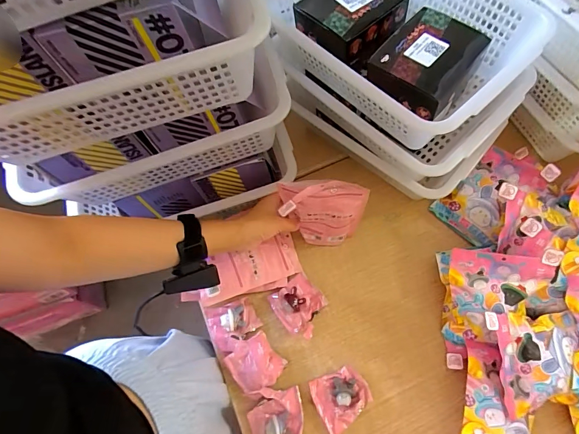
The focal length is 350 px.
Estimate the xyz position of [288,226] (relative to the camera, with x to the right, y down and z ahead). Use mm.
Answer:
(1, 14, 531)

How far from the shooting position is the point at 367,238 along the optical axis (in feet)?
1.97

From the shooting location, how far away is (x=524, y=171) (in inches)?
21.06

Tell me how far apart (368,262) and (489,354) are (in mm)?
220

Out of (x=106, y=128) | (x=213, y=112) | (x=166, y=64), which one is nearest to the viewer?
(x=166, y=64)

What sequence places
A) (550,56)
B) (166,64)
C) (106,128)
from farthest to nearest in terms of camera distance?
1. (550,56)
2. (106,128)
3. (166,64)

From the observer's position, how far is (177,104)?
1.267ft

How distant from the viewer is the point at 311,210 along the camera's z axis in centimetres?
52.0

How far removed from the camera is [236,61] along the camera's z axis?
0.34 metres

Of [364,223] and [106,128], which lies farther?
[364,223]

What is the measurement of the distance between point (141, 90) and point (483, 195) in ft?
1.67

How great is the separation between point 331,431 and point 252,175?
392 millimetres

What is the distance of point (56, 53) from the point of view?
324 millimetres

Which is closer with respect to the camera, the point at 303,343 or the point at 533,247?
the point at 533,247

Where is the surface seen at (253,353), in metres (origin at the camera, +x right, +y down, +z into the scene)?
(-0.049, 0.198, 0.519)

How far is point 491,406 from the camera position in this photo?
426 millimetres

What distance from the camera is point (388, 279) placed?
571mm

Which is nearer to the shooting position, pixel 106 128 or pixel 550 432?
pixel 106 128

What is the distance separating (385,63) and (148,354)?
1.533 ft

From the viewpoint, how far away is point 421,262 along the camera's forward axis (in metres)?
0.57

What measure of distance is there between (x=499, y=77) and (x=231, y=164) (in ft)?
1.22

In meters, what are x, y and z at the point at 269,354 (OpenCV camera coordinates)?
(-0.028, 0.201, 0.519)

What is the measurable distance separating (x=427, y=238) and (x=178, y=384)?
43.2 centimetres
